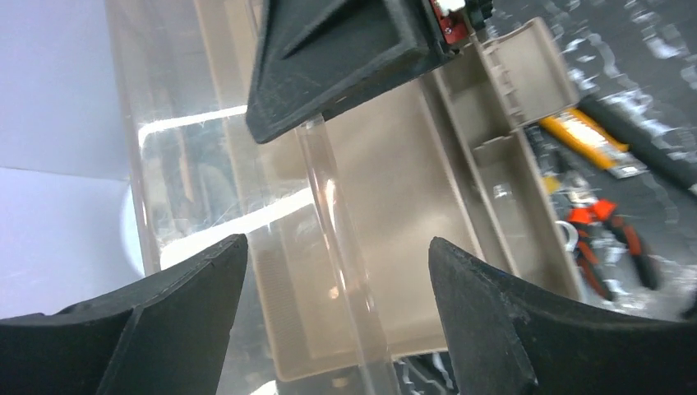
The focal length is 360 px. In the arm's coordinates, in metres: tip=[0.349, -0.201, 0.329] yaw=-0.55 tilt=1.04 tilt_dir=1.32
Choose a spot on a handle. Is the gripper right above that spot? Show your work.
Handle: at (625, 234)
Going straight down, the gripper lands at: (455, 235)
Error right in the picture ≈ 0.165 m
Error up in the picture ≈ 0.002 m
Picture right, in the arm's axes = (cos(yaw), sin(yaw)) = (cos(-0.55), sin(-0.55)) = (0.853, -0.523)
Picture up, in the arm's axes = (-sin(yaw), cos(yaw)) = (0.523, 0.853)
Move = error right × picture right + error up × picture up = 0.165 × (0.853, -0.523) + 0.002 × (0.523, 0.853) = (0.142, -0.085) m
Goal = tip + move = (0.349, -0.201) + (0.142, -0.085) = (0.491, -0.286) m
Distance to move = √(0.142² + (-0.085)²) = 0.165 m
Lined up (within 0.02 m)? 0.165 ≥ 0.02, so no
